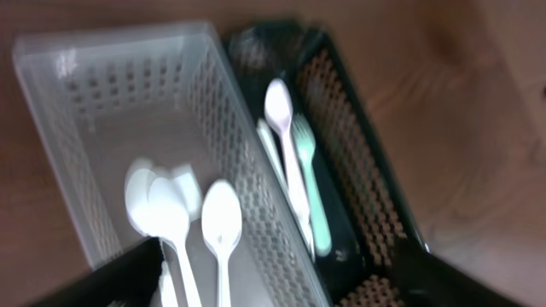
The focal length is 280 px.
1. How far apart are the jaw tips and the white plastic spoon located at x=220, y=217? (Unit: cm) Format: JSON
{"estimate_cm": 17.6}
